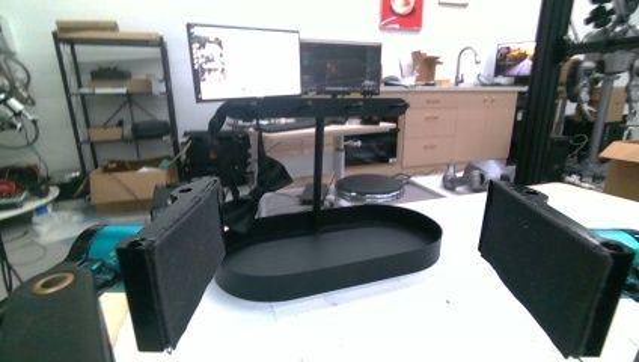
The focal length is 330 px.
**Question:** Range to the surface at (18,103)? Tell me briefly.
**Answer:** Roughly 215cm.

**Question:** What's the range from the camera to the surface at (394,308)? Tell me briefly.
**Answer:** It's about 32cm away.

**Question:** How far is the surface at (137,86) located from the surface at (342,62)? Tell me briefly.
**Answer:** Close to 169cm.

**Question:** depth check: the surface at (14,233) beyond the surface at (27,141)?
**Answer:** no

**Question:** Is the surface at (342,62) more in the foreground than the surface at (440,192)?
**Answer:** yes

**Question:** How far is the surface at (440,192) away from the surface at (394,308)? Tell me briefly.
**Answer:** approx 243cm

